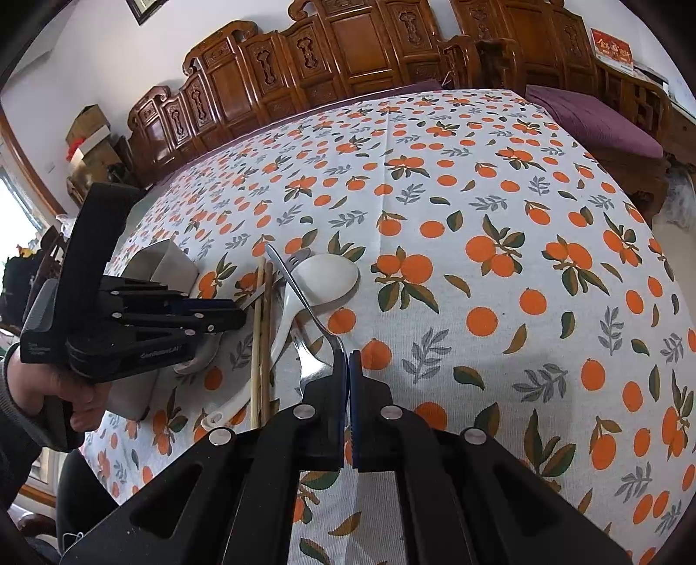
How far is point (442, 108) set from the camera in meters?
0.38

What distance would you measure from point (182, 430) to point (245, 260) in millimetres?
185

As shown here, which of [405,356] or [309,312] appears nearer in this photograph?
[405,356]

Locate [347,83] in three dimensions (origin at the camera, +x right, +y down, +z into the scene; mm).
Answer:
(4, -952, 940)

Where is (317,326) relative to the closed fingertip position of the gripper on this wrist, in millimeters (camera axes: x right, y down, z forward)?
(-22, -12, 66)

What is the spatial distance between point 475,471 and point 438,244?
0.591 ft

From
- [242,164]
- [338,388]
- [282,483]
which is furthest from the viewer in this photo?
[242,164]

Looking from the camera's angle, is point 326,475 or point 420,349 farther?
point 420,349

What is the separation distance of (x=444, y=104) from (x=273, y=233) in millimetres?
410

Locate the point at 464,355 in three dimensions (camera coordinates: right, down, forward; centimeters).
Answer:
(7.2, 3.8, 15.0)

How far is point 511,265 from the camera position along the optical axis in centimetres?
17.2

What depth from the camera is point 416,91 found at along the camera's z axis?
797mm

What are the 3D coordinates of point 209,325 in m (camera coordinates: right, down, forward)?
(-0.102, 0.024, 0.180)

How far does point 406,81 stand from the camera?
2.890 ft

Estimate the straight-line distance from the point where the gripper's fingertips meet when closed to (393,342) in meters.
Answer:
0.05

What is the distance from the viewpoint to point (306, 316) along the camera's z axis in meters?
0.20

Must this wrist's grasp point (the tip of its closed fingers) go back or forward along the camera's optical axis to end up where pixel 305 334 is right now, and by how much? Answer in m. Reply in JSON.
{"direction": "forward", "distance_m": 0.066}

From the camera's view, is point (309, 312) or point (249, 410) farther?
point (309, 312)

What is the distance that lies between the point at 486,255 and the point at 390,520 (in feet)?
0.63

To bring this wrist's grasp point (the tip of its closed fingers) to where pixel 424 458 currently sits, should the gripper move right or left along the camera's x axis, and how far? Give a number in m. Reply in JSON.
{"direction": "right", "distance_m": 0.020}

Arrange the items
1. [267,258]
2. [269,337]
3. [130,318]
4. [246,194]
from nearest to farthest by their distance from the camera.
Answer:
[130,318], [269,337], [267,258], [246,194]

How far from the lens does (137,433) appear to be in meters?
0.18

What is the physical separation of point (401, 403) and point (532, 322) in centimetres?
10.0

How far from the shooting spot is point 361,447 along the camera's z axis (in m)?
0.07

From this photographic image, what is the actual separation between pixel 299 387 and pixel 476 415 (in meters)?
0.11

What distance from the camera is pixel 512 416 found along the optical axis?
0.12 m

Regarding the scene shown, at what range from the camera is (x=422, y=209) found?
234 millimetres
